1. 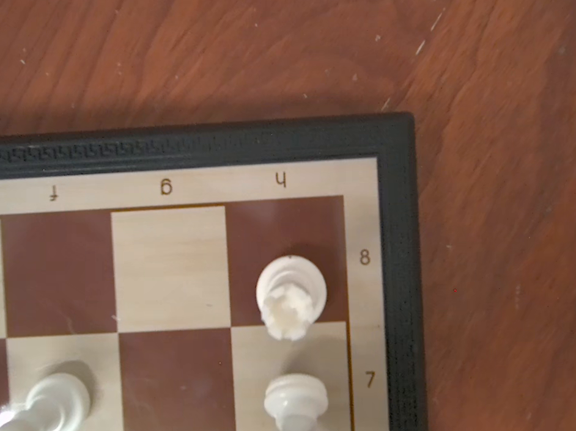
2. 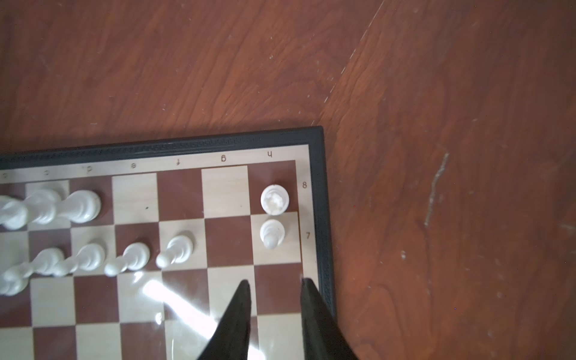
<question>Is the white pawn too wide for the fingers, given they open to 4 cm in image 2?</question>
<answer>No.</answer>
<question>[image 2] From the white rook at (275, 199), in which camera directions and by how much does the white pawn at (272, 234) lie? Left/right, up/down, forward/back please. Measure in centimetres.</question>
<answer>Left 0.2 cm, down 2.2 cm, forward 0.5 cm.</answer>
